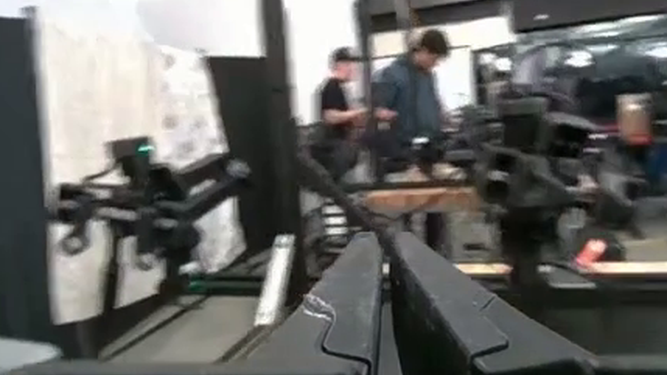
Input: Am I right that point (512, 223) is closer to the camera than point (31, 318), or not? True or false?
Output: True.
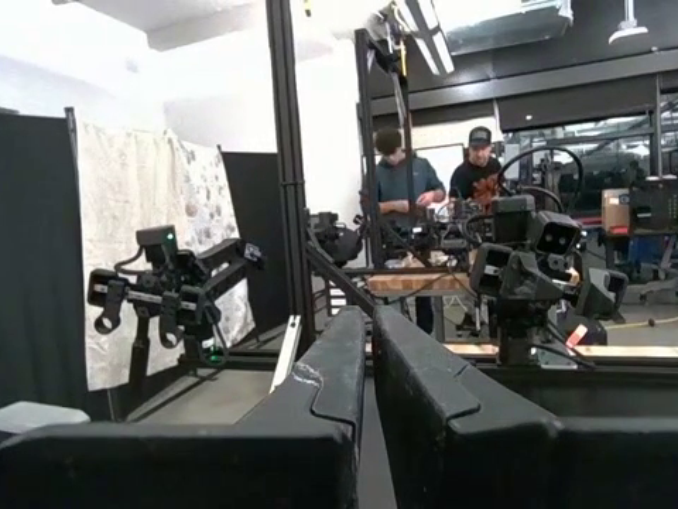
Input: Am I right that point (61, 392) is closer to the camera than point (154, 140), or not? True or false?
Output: True.
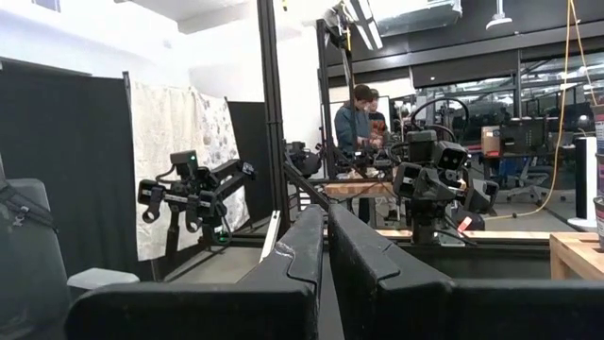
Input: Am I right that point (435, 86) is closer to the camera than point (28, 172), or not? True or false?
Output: False.
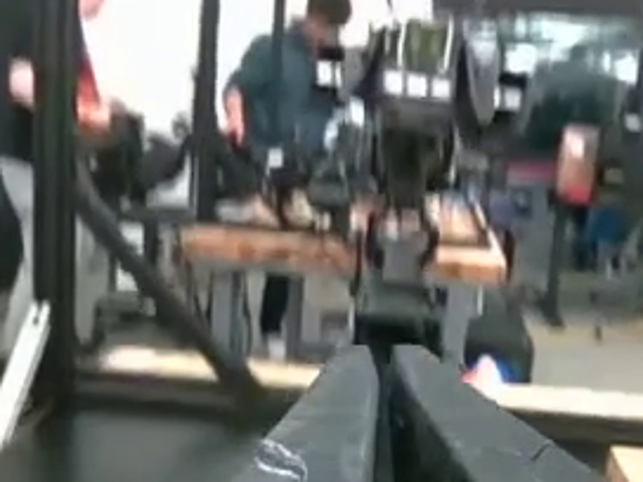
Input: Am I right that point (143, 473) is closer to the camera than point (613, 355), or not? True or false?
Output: True.
